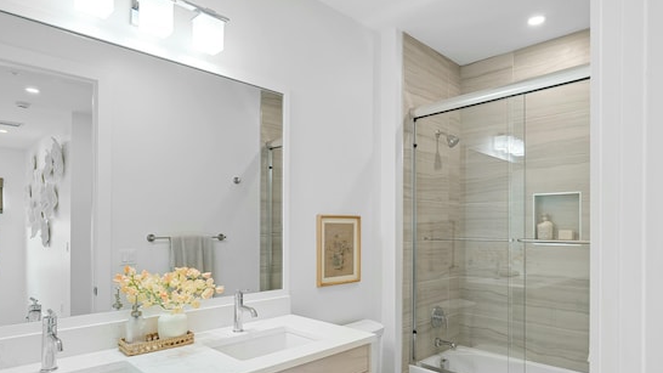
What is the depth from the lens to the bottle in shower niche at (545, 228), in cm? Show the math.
Edge pixels: (545, 214), (545, 240)
Real size across the line of sight ≈ 16.1 cm
Size in pixels = 240 − 214 = 26 px
Focal length ≈ 420 px
Depth = focal length × real size / size in pixels = 420 × 16.1 / 26 = 260.1 cm
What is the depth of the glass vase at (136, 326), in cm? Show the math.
Edge pixels: (137, 309), (135, 342)
Real size across the line of sight ≈ 12.1 cm
Size in pixels = √((137 − 135)² + (342 − 309)²) = 33 px
Depth = focal length × real size / size in pixels = 420 × 12.1 / 33 = 154.0 cm
